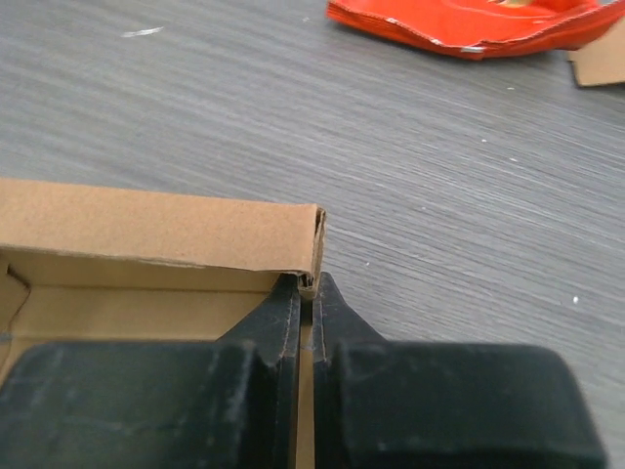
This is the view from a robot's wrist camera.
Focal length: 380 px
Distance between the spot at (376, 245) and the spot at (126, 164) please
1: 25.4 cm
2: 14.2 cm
2: 14.2 cm
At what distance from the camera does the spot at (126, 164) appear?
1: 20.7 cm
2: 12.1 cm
1: 20.7 cm
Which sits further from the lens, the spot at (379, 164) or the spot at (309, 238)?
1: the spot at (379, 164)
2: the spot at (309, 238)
1: the spot at (379, 164)
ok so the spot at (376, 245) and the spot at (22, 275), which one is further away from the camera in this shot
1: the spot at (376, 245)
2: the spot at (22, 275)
1: the spot at (376, 245)
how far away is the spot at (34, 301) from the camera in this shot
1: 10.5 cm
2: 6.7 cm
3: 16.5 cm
3: 16.5 cm
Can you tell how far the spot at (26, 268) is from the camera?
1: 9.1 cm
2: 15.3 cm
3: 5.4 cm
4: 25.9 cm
2: 15.3 cm
